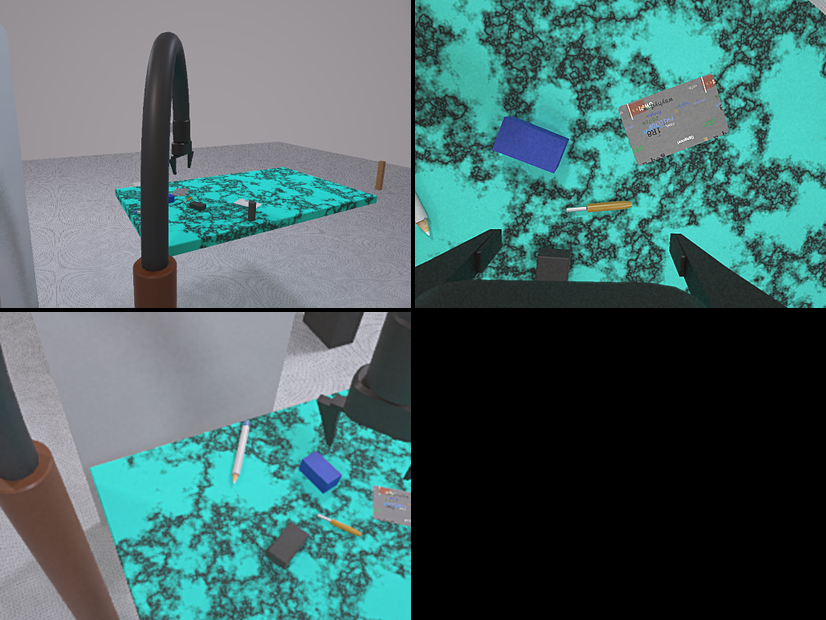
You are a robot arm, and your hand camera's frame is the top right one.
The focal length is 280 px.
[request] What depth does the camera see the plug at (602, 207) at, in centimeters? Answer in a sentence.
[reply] From the lens, the plug at (602, 207) is about 23.7 centimeters away.
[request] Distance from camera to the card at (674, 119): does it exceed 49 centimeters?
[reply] No.
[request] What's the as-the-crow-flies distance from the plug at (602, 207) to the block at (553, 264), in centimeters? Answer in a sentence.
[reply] From the plug at (602, 207) to the block at (553, 264) it is 6.2 centimeters.
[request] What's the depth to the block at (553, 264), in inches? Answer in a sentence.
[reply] The z-distance from the camera to the block at (553, 264) is 9.1 inches.
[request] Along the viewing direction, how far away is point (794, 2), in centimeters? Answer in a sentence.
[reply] Point (794, 2) has a depth from the camera of 23.3 centimeters.
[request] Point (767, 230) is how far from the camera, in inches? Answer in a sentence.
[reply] In this image, the depth of point (767, 230) is roughly 10.3 inches.
